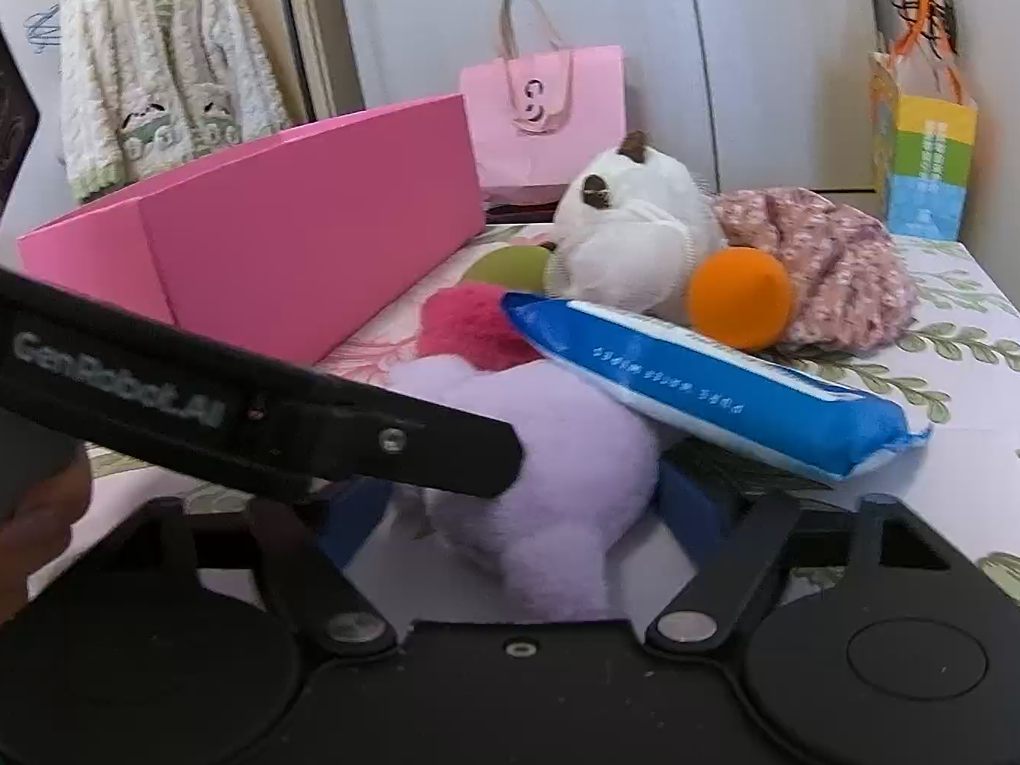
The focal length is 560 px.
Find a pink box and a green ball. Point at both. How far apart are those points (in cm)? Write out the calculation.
Pink box: at (274, 244), depth ≈ 23.9 cm
Green ball: at (516, 268), depth ≈ 26.0 cm
Difference in the image plane ≈ 11.2 cm
Depth difference = 26.0 - 23.9 = 2.1 cm
Straight-line distance = sqrt(difference in the image plane^2 + depth difference^2) = sqrt(11.2^2 + 2.1^2) = 11.4 cm
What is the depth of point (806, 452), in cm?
9.8
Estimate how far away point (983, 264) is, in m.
0.493
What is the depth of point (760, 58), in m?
0.860
